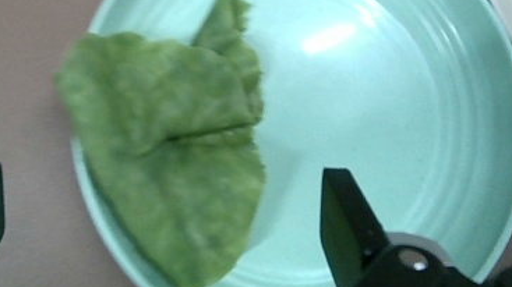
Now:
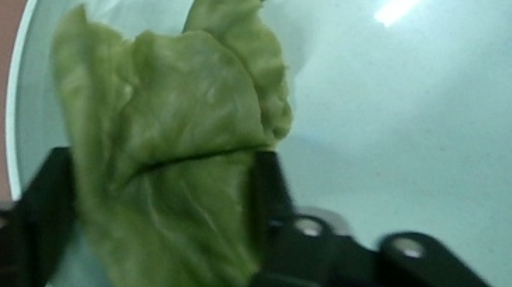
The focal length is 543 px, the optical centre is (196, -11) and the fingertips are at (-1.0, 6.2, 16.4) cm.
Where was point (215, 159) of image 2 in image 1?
[215, 133]
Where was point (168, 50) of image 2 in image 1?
[183, 56]
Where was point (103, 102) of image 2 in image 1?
[136, 88]
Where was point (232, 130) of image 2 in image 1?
[229, 111]
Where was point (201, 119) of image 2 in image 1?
[208, 103]
